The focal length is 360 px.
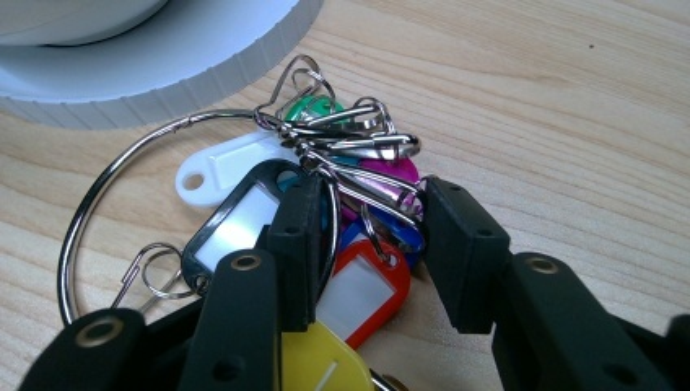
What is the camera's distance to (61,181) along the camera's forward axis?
12.3cm

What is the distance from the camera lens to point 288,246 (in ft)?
0.228

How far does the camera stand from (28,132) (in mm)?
131

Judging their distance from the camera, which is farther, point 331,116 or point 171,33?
point 171,33

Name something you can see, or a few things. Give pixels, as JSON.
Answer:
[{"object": "large metal ring", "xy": [98, 202]}]

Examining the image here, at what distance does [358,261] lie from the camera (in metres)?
0.090

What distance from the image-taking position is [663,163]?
0.401 ft

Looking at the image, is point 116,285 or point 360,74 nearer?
point 116,285

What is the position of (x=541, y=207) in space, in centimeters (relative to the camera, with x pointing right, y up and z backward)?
(6.5, -0.4, -11.6)

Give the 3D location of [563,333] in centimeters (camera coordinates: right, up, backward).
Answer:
(3.2, -2.0, -5.0)

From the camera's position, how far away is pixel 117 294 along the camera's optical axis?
0.108 m

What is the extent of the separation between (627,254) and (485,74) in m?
0.079

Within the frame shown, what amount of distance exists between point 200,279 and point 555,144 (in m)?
0.125

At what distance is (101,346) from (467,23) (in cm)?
16.2

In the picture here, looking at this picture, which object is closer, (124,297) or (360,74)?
(124,297)

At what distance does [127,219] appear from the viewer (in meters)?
0.117

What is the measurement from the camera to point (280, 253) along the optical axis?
70 mm

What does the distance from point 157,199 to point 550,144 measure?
0.139 metres
